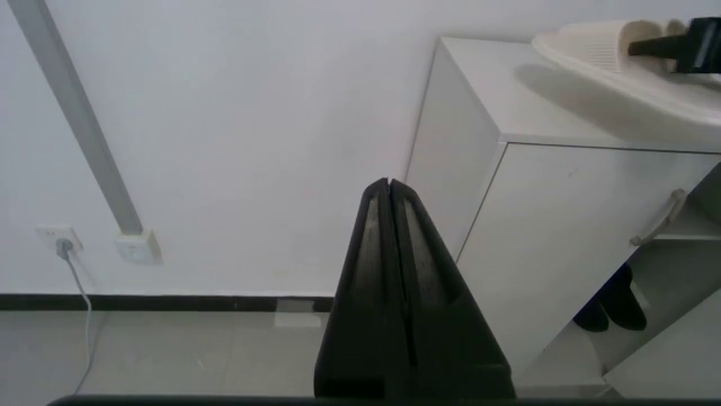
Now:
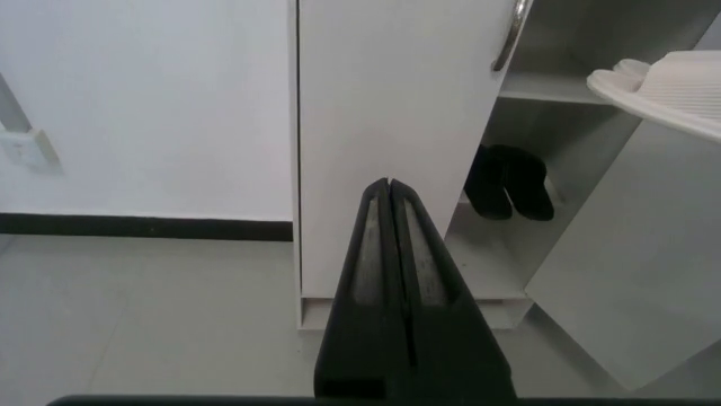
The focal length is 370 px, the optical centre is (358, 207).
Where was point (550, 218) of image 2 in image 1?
[643, 328]
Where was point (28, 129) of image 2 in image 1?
[141, 231]
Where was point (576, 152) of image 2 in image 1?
[666, 265]
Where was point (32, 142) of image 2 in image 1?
[144, 243]
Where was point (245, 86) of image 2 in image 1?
[351, 195]
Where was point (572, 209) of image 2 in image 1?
[663, 322]
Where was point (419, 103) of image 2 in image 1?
[566, 271]
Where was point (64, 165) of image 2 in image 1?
[166, 257]
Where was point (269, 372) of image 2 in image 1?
out of view
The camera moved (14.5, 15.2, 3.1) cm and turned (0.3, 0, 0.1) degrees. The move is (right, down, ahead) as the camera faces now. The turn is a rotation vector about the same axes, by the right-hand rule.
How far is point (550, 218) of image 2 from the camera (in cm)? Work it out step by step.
Same point in image 1: (643, 328)
Lens distortion: small
With the camera's turn undone = (643, 328) rotated by (-0.3, 0, -0.1) degrees = (644, 330)
Disparity in y = 330 − 218 = 112 px
Pixels from centre = 330 − 207 = 123 px
Depth = (focal length × move down − pixels from centre × move ahead) ÷ disparity = (370 × 15.2 − 123 × 3.1) ÷ 112 = (5624 − 381.3) ÷ 112 = 5242.7 ÷ 112 = 46.8 cm
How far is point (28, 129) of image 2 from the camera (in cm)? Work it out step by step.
Same point in image 1: (141, 231)
Lens distortion: small
With the camera's turn undone = (141, 231) rotated by (-0.3, 0, -0.1) degrees = (141, 233)
Disparity in x = 141 − 28 = 113 px
Pixels from centre = 141 − 358 = -217 px
Depth = (focal length × move right − pixels from centre × move ahead) ÷ disparity = (370 × 14.5 − (-217) × 3.1) ÷ 113 = (5365 − (-672.7)) ÷ 113 = 6037.7 ÷ 113 = 53.4 cm
